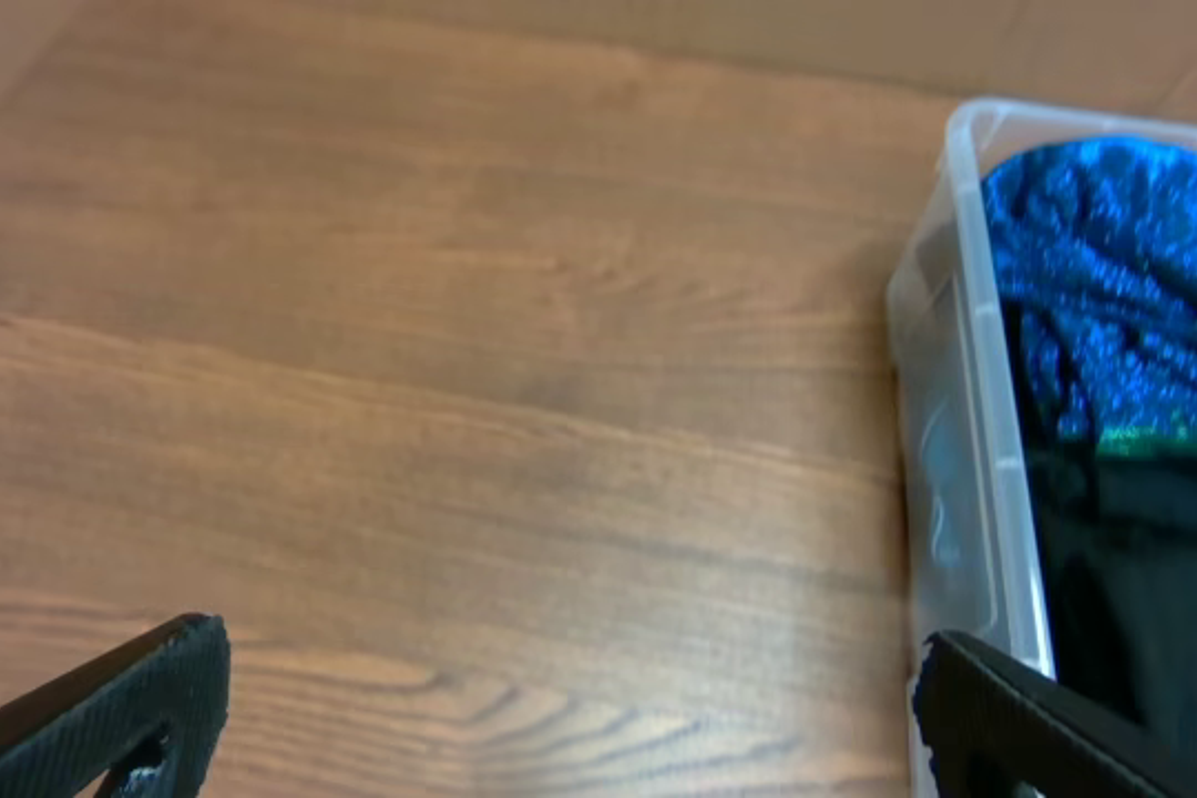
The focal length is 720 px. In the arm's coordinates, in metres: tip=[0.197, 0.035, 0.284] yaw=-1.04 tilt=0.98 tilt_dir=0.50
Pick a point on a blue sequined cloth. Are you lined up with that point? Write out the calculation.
Blue sequined cloth: pixel (1131, 224)
Going straight down, the gripper lands at: (535, 773)
Error right in the picture ≈ 0.272 m
Error up in the picture ≈ 0.223 m
Picture right, in the arm's axes = (cos(yaw), sin(yaw)) = (cos(-1.04), sin(-1.04)) = (0.506, -0.862)
Picture up, in the arm's axes = (-sin(yaw), cos(yaw)) = (0.862, 0.506)
Move = error right × picture right + error up × picture up = 0.272 × (0.506, -0.862) + 0.223 × (0.862, 0.506) = (0.330, -0.122) m
New position = tip + move = (0.197, 0.035) + (0.330, -0.122) = (0.527, -0.087) m
Length of the move = √(0.330² + (-0.122)²) = 0.352 m
Lined up (within 0.02 m)? 0.352 ≥ 0.02, so no
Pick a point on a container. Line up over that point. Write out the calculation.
Container: pixel (978, 595)
Going straight down, the gripper lands at: (535, 773)
Error right in the picture ≈ 0.186 m
Error up in the picture ≈ 0.065 m
Picture right, in the arm's axes = (cos(yaw), sin(yaw)) = (cos(-1.04), sin(-1.04)) = (0.506, -0.862)
Picture up, in the arm's axes = (-sin(yaw), cos(yaw)) = (0.862, 0.506)
Move = error right × picture right + error up × picture up = 0.186 × (0.506, -0.862) + 0.065 × (0.862, 0.506) = (0.150, -0.127) m
New position = tip + move = (0.197, 0.035) + (0.150, -0.127) = (0.347, -0.092) m
Length of the move = √(0.150² + (-0.127)²) = 0.197 m
Lined up to begin with (within 0.02 m)? 0.197 ≥ 0.02, so no
